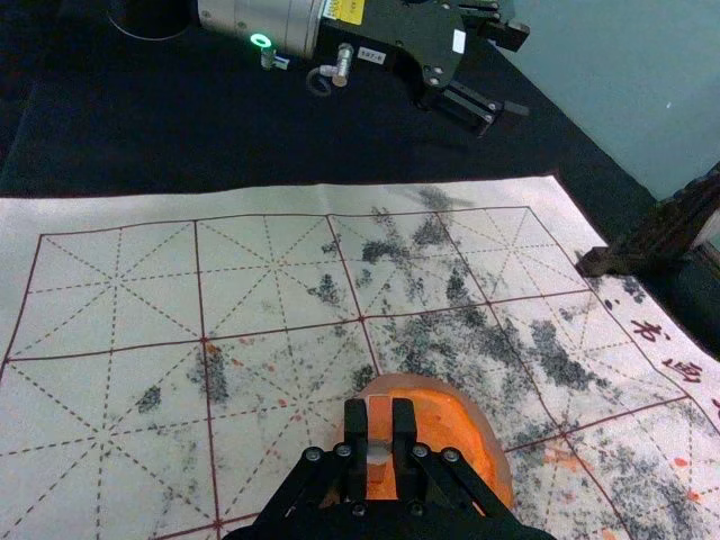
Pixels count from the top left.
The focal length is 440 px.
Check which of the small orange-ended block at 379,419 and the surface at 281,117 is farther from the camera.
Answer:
The surface at 281,117
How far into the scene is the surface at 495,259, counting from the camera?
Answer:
35.7cm
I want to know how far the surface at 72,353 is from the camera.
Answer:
24.1cm
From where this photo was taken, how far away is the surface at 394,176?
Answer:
40.6cm
